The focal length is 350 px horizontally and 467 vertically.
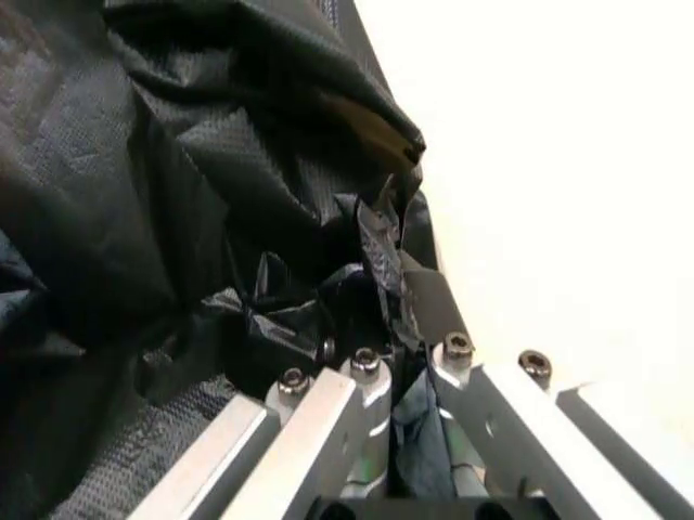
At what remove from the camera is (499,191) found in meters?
0.21

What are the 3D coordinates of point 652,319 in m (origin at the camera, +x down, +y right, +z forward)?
(0.027, 0.196, 0.219)

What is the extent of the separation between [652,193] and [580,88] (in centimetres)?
6.4

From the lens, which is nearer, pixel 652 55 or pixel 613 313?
pixel 652 55

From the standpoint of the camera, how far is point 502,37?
0.607 feet

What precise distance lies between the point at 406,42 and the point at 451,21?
0.03 m

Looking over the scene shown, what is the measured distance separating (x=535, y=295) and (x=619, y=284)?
0.164 feet

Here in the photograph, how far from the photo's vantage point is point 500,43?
0.19m

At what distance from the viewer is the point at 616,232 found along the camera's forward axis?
0.21 m

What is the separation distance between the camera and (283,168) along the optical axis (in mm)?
127

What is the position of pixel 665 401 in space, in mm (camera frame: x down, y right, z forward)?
(70, 217, 234)

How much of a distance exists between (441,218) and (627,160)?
10.4 centimetres

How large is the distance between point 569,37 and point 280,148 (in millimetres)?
162

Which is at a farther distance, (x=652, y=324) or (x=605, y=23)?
(x=652, y=324)

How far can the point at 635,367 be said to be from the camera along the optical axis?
229 millimetres

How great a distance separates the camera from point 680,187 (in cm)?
19.6

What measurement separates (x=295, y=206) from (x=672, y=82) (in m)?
0.21

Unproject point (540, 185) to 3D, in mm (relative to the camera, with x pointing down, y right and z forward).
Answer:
(-34, 115, 204)

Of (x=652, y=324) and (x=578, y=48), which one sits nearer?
(x=578, y=48)

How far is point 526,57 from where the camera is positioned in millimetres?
187

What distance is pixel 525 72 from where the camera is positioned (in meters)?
0.19
